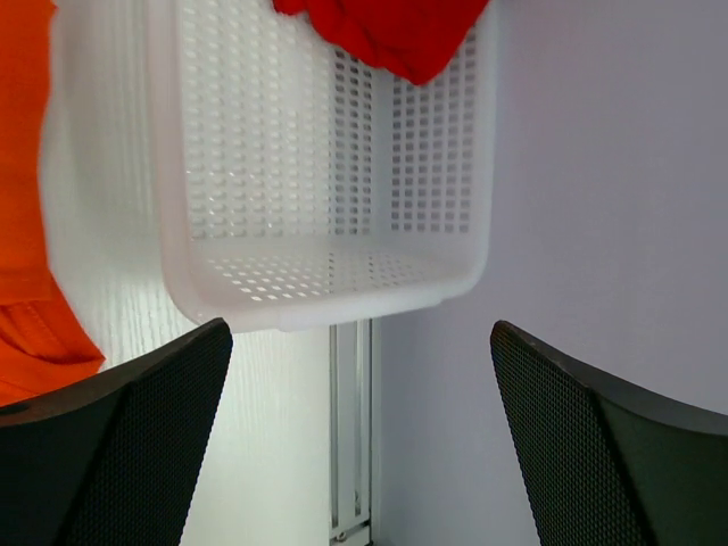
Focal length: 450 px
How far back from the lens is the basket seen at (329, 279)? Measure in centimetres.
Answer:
About 31.3 centimetres
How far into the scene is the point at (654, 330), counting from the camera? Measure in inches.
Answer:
About 11.3 inches
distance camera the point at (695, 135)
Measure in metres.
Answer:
About 0.261 metres
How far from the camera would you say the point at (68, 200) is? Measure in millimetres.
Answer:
About 273 millimetres
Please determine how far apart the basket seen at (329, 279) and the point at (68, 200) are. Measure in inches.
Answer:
About 6.7 inches
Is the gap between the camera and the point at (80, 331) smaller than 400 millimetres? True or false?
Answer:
True
